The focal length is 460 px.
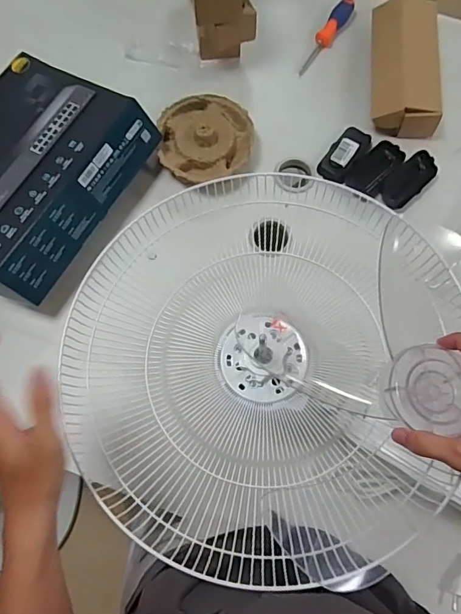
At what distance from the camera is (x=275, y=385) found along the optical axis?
521 millimetres

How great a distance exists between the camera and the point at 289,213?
75.3 centimetres

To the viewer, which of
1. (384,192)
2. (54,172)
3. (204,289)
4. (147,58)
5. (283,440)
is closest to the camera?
(283,440)

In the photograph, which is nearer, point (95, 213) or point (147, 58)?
point (95, 213)

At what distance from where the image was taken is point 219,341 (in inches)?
21.34

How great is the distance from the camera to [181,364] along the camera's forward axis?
53.6 centimetres

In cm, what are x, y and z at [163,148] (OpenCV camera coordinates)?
(-11.0, -26.2, 75.4)

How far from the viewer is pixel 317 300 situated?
1.815 ft

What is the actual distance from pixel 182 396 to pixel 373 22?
2.397 feet

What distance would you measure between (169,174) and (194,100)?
5.09 inches

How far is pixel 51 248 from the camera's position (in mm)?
648

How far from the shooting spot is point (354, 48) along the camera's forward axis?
829 millimetres

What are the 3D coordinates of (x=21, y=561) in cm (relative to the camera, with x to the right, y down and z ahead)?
(-16.8, 20.5, 36.8)

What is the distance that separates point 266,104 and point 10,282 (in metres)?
0.53

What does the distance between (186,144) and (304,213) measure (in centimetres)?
22.3

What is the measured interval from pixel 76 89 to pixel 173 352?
44.2 centimetres

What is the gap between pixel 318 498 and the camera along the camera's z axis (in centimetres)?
56.6

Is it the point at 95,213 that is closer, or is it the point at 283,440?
the point at 283,440

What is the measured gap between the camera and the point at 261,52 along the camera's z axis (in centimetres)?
82.9

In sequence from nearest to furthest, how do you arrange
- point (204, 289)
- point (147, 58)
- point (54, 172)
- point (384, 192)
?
point (204, 289) < point (54, 172) < point (384, 192) < point (147, 58)

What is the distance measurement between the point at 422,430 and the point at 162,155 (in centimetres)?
56.5

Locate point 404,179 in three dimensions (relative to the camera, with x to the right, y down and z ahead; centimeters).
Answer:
(28.5, -20.9, 74.6)

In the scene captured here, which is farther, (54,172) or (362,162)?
(362,162)
